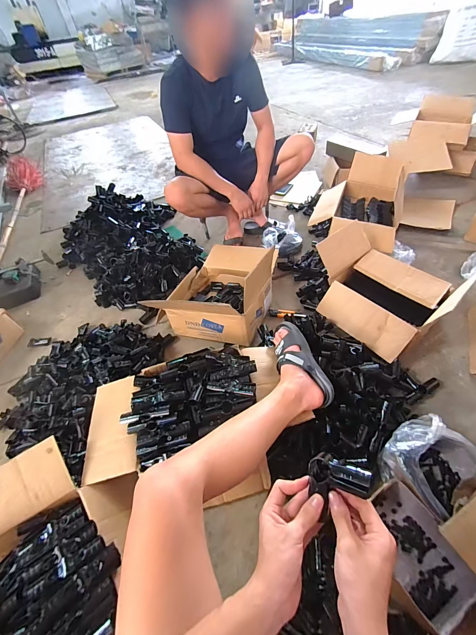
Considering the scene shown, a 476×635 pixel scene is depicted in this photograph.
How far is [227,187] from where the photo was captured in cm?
134.5

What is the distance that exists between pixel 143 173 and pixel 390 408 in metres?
2.56

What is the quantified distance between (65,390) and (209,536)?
1.967ft

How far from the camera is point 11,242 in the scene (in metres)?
1.80

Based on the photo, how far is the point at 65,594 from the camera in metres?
0.56

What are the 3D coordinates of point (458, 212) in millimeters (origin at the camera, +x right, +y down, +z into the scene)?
(1225, -581, 1522)

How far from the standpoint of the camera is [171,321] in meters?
1.09

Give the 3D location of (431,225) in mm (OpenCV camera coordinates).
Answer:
(1000, -476, 1427)

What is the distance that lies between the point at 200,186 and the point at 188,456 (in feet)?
3.62

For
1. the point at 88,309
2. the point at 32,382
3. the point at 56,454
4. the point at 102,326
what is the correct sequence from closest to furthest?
the point at 56,454
the point at 32,382
the point at 102,326
the point at 88,309

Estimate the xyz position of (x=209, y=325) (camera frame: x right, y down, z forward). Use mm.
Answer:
(-99, 23, 1020)

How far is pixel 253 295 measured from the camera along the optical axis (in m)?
0.98

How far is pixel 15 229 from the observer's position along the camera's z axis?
6.239ft

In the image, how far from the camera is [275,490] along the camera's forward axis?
43.3cm

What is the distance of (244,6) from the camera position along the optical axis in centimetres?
100.7

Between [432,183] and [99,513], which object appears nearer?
[99,513]

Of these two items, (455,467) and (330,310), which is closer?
(455,467)

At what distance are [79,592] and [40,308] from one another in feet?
3.80

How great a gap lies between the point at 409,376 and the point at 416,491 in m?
0.35

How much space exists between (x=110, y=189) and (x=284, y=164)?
99.7 cm

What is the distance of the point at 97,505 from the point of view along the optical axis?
67.1 centimetres

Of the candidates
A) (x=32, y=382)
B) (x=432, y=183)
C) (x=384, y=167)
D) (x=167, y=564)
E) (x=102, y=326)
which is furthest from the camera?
(x=432, y=183)

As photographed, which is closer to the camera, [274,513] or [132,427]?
[274,513]
